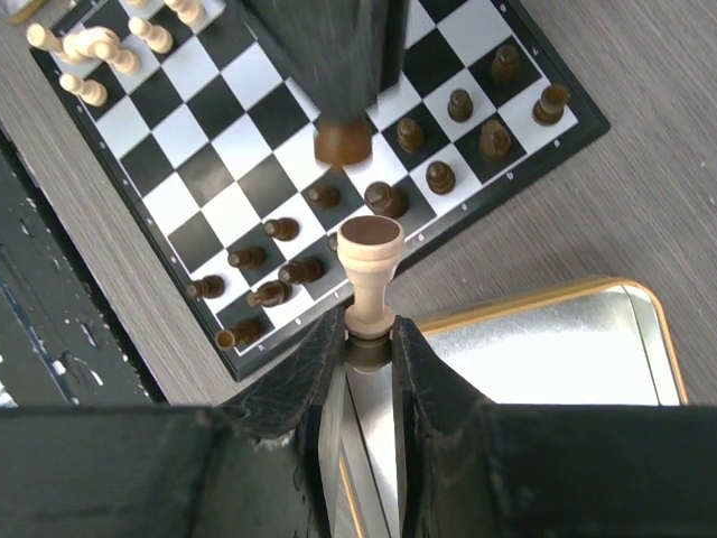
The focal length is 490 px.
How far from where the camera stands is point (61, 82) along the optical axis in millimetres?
318

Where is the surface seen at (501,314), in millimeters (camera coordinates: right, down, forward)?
(75, 24, 250)

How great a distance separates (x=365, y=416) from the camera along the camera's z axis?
32.0 cm

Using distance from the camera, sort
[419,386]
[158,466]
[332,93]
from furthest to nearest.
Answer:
[332,93], [419,386], [158,466]

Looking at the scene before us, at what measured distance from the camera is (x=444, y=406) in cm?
7.9

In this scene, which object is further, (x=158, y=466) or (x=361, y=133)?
(x=361, y=133)

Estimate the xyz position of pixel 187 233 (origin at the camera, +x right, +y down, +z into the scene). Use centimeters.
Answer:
(-11.5, -2.4, 33.1)

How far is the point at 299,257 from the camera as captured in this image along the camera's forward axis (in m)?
0.313

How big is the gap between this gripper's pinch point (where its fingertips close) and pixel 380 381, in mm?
177

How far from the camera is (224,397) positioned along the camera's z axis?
34.8 cm

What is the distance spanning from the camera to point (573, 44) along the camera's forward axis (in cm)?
28.5

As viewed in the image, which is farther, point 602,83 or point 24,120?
point 24,120

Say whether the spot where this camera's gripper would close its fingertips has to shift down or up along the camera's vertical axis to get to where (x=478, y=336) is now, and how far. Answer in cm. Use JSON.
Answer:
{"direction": "down", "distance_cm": 2.5}

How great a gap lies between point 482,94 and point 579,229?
0.100m

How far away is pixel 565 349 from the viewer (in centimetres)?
29.1

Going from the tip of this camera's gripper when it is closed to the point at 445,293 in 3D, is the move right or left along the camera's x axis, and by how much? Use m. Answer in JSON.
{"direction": "right", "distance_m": 0.053}

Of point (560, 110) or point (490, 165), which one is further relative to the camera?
point (490, 165)

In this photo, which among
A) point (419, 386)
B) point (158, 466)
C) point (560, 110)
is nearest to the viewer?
point (158, 466)

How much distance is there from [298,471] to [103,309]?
365mm

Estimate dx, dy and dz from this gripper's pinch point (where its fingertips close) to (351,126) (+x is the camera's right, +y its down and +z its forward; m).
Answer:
(-0.005, -0.052, -0.030)

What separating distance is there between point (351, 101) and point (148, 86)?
0.278 meters

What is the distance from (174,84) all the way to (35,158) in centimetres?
13.8

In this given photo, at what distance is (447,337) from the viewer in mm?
306

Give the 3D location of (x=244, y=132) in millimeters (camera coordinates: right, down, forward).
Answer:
(-74, -88, 318)

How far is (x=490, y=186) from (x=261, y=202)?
0.145m

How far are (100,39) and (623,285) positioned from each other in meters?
0.345

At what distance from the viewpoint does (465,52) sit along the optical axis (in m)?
0.284
